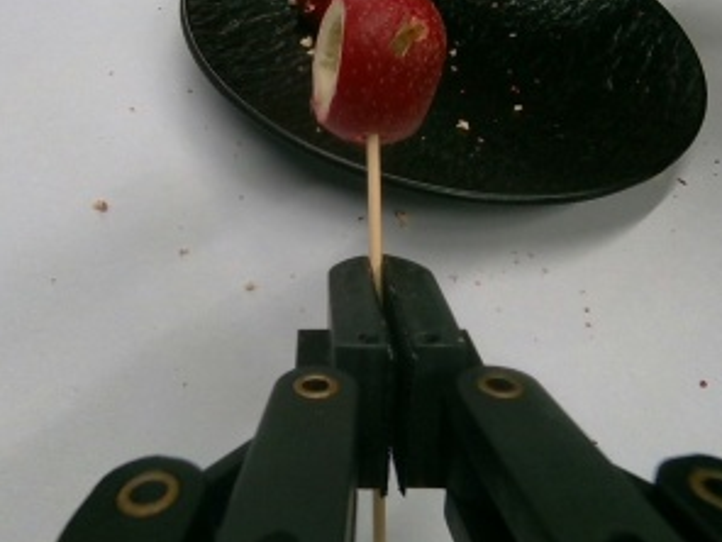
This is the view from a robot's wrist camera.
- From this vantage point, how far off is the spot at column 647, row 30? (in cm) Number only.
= 23.7
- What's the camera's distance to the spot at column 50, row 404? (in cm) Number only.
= 12.6
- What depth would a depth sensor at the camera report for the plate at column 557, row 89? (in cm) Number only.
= 21.8
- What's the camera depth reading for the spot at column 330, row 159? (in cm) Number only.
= 15.7
